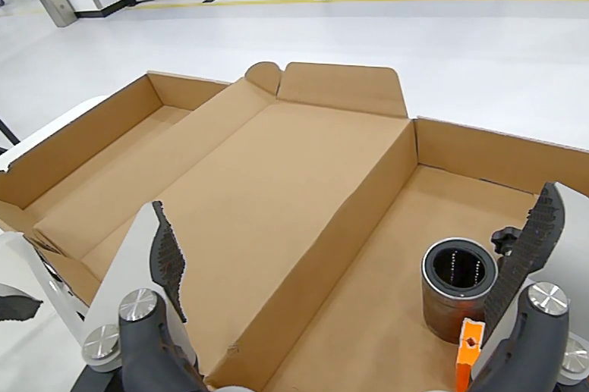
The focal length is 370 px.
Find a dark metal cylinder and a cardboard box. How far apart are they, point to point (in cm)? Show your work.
Dark metal cylinder: at (457, 268), depth ≈ 27.4 cm
Cardboard box: at (301, 189), depth ≈ 35.4 cm
Difference in the image plane ≈ 13.9 cm
Depth difference = 35.4 − 27.4 = 8.0 cm
Total distance = √(difference in the image plane² + depth difference²) = √(13.9² + 8.0²) = 16.0 cm
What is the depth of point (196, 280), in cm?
30.2
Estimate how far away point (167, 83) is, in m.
0.614
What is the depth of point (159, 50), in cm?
286.6
